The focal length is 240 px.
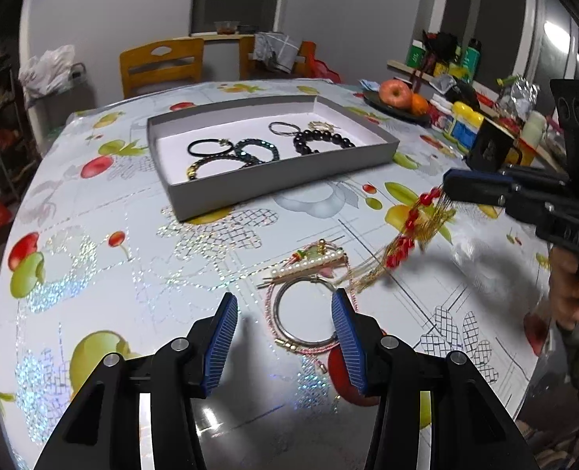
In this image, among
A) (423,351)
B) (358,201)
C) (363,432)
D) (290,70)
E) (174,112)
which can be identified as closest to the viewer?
(363,432)

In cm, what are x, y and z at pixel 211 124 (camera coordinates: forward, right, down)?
(32.1, -11.6, -16.5)

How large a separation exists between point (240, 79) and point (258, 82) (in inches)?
25.91

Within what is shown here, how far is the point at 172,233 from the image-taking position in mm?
180

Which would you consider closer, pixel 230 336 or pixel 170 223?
pixel 230 336

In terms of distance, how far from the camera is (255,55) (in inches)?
37.87

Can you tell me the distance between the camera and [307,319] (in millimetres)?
147

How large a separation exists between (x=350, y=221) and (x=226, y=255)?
0.12 m

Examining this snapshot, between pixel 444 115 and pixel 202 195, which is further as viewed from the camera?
pixel 444 115

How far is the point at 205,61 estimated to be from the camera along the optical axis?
1.00 meters

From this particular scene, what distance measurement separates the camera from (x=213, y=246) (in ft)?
0.58

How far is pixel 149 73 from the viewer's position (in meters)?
0.82

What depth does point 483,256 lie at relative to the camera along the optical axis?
0.692 feet

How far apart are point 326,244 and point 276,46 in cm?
127.2

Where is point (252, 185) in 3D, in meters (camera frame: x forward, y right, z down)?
(0.205, -0.032, -0.043)

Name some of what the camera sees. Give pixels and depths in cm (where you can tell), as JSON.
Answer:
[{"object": "fruit-print cloth", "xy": [88, 253], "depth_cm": 15.1}, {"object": "grey flat cardboard box", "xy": [286, 174], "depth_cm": 21.9}, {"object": "big black bead bracelet", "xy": [322, 135]}, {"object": "black bracelets", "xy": [246, 153]}, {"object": "silver ring bangle", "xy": [306, 312]}]

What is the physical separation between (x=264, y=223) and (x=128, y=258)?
0.12m

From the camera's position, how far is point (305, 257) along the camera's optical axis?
0.595ft
